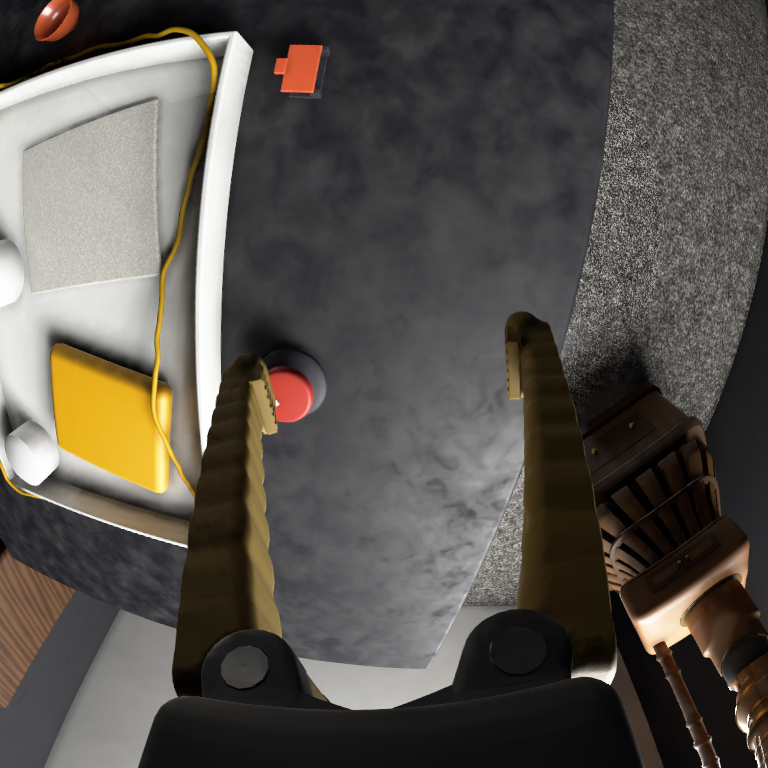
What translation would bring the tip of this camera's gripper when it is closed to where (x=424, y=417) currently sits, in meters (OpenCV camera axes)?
(0.042, 0.049, 0.185)

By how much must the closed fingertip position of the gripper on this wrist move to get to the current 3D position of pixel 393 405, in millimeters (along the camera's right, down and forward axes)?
(9, 36, 180)

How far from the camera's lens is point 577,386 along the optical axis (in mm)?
1204

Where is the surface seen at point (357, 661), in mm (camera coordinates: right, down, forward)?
(-52, 539, 632)

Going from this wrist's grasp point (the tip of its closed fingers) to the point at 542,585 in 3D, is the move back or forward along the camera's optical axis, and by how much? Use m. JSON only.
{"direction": "back", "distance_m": 0.170}

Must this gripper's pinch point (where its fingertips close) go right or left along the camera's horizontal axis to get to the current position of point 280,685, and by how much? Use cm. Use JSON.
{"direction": "left", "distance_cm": 1.8}

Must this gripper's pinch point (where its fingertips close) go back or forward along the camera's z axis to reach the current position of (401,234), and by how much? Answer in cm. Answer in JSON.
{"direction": "forward", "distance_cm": 11.2}

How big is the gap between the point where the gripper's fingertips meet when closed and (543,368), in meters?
0.102

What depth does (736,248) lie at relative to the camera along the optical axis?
3.222 ft

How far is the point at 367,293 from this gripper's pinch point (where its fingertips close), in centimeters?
15.4

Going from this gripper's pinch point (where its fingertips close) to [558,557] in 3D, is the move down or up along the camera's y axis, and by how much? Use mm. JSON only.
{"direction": "down", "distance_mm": 48}

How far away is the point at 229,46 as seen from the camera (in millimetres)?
229

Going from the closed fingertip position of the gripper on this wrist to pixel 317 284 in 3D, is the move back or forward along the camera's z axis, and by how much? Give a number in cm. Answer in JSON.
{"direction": "forward", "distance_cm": 13.1}

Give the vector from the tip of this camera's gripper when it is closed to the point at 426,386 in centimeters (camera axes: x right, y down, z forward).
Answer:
(4.2, 1.5, 17.1)

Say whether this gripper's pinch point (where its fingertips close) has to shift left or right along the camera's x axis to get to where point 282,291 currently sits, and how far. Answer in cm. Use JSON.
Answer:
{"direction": "left", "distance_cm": 10.0}

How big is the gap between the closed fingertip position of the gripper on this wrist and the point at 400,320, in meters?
0.153

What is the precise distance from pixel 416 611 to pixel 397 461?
30.3 cm

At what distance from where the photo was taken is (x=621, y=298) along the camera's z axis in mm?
1084

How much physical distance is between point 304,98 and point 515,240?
0.242 meters

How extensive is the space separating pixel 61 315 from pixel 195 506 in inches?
17.55
